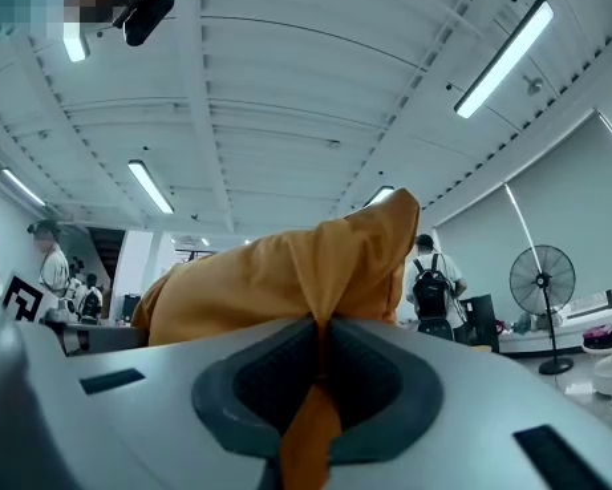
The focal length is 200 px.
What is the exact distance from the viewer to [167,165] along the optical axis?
7.598ft

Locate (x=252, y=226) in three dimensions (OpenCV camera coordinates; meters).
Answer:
(-1.118, -0.375, 4.154)

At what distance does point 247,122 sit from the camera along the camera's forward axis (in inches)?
71.27

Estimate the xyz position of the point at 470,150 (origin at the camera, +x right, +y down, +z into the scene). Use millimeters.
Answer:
(2318, -1267, 2086)

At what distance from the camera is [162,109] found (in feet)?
5.00

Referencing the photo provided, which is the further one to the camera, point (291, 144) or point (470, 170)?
point (470, 170)

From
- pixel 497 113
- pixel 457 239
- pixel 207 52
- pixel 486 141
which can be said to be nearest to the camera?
pixel 207 52

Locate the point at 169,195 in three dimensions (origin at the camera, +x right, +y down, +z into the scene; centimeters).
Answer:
(-235.4, -77.1, 303.4)

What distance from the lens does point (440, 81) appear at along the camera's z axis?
3.705 ft

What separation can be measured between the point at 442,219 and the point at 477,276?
1257 mm

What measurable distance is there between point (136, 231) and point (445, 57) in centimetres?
613.2

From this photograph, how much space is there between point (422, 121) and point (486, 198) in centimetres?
203.2

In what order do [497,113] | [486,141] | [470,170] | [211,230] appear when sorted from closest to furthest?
[497,113] < [486,141] < [470,170] < [211,230]

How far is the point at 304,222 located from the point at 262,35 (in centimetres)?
339.6

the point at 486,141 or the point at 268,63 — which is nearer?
the point at 268,63

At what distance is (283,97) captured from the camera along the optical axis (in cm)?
154.7

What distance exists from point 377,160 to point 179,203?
337.0 centimetres

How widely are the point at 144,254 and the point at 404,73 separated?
20.048 ft

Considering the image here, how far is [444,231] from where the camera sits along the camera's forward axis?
3.51 metres

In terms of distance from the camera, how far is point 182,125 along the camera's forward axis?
1757mm

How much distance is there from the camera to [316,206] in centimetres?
355.2

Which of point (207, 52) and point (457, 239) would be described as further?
point (457, 239)

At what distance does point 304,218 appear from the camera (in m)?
4.01
